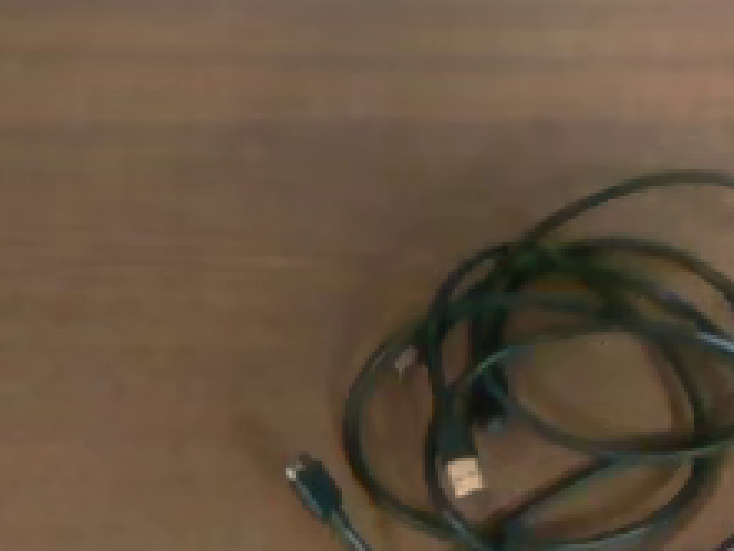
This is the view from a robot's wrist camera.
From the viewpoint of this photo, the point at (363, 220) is 52.9 cm away.
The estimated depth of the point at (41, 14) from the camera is 58.1 cm.
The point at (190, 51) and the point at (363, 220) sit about 13.9 cm from each other.
